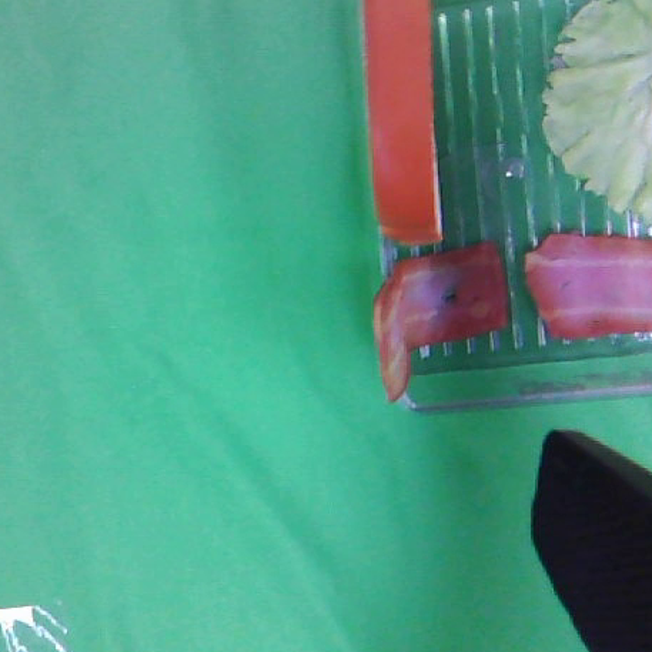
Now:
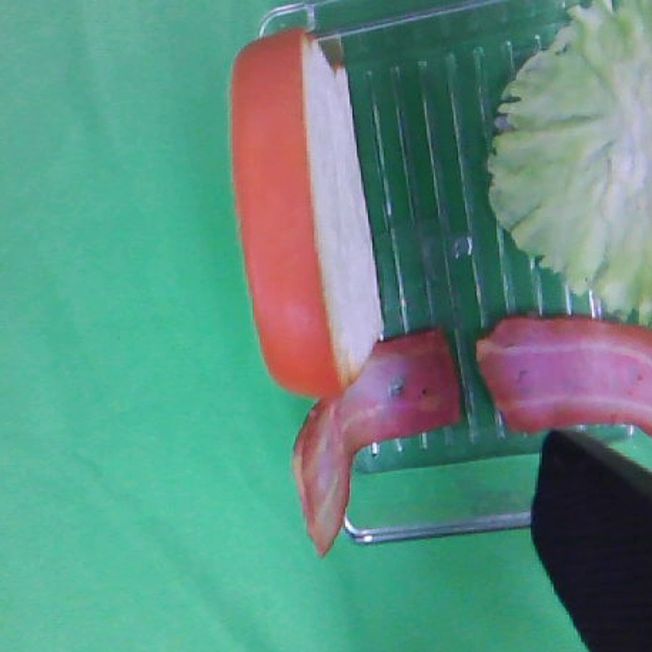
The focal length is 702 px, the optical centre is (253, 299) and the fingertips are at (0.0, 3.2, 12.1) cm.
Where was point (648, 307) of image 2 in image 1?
out of view
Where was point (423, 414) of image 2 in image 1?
[473, 319]
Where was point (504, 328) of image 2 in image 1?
[550, 243]
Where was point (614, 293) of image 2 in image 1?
[651, 207]
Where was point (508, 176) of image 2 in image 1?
[561, 107]
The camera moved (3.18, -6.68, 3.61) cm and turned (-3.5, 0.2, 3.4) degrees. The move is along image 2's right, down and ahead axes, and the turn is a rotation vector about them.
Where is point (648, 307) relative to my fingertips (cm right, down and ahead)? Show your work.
Match in image 1: out of view, so can't triangulate
Estimated depth ≈ 25.6 cm
Right of the camera ≈ 14.2 cm
Down from the camera ≈ 0.3 cm
From the fingertips = (right, down, depth) − fingertips = (14.2, 0.3, 25.6) − (0.0, 3.2, 12.1) = (14.2, -2.9, 13.5) cm
Between the fingers? no
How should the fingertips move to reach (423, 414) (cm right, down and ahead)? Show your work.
Match in image 1: (473, 319)
Lens distortion: small
Without the rotation = (473, 319) rotated by (3.5, -0.2, -3.4) degrees = (470, 263)
Disparity in y = 263 − 414 = -151 px
Pixels from centre = 263 − 299 = -36 px
Depth = (focal length × move down − pixels from centre × move ahead) ÷ disparity = (702 × (-6.68) − (-36) × 3.61) ÷ (-151) = (-4689.36 − (-129.96)) ÷ (-151) = -4559.4 ÷ (-151) = 30.2 cm
Right of the camera = (x − centre x) × depth ÷ focal length = (423 − 253) × 30.2 ÷ 702 = 7.3 cm
Down from the camera = (y − centre y) × depth ÷ focal length = (414 − 299) × 30.2 ÷ 702 = 4.9 cm
From the fingertips = (right, down, depth) − fingertips = (7.3, 4.9, 30.2) − (0.0, 3.2, 12.1) = (7.3, 1.7, 18.1) cm
Between the fingers? no
